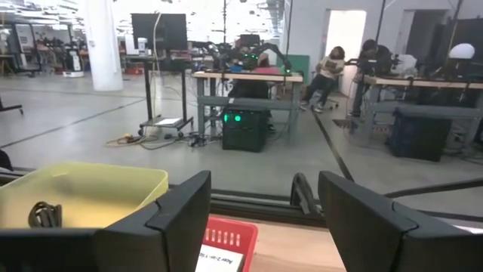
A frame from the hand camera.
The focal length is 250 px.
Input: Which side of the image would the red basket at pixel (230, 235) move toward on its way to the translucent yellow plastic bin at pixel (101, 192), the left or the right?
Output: left
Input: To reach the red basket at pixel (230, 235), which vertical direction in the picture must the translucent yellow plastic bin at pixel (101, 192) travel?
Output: down
